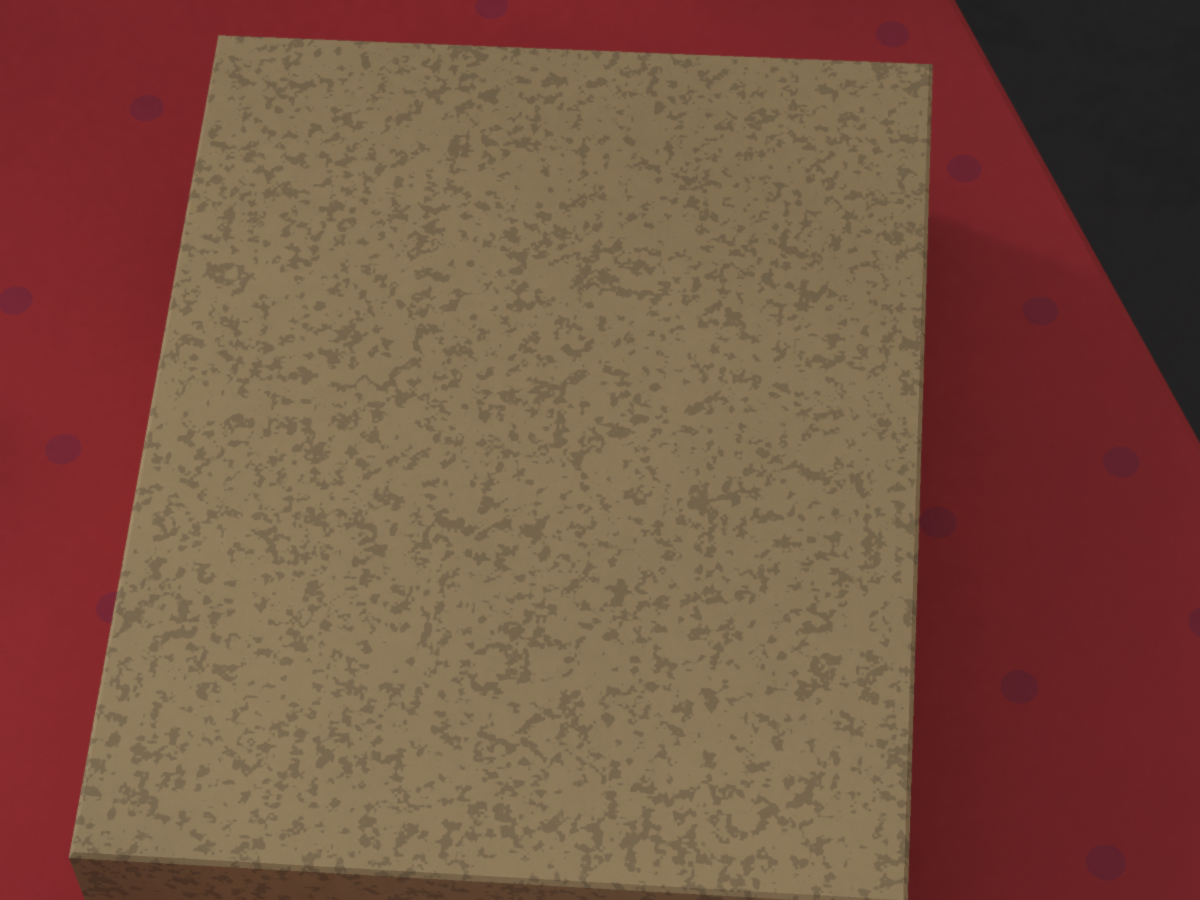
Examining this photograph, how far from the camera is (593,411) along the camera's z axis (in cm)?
62.3

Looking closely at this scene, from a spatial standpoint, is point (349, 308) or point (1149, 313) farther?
point (1149, 313)

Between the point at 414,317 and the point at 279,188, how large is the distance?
0.04 meters

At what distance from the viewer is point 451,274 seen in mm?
642

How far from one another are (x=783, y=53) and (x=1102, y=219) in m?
0.75

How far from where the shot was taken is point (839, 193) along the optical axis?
2.131 ft

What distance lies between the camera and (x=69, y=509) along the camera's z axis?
0.67 metres

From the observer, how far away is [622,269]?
0.64 metres

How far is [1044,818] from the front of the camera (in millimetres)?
630

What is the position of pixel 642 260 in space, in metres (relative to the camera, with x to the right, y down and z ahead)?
(0.008, -0.037, 0.642)

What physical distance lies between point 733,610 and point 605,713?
0.03 metres

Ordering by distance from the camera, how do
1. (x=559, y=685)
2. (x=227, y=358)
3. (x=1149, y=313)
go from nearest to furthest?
1. (x=559, y=685)
2. (x=227, y=358)
3. (x=1149, y=313)

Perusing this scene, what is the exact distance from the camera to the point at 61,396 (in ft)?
2.26

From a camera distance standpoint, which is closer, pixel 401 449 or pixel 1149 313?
pixel 401 449

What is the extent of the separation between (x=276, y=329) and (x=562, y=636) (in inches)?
3.51

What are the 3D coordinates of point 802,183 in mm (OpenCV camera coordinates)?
(40, -53, 651)

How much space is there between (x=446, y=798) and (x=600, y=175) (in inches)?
5.53

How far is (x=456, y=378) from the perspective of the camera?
629mm

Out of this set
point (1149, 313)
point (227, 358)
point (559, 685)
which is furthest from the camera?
point (1149, 313)

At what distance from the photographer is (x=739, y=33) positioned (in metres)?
0.74

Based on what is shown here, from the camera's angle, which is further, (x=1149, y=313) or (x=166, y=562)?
(x=1149, y=313)

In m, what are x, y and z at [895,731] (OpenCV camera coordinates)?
(0.053, 0.050, 0.584)

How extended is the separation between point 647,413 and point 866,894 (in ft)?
0.35
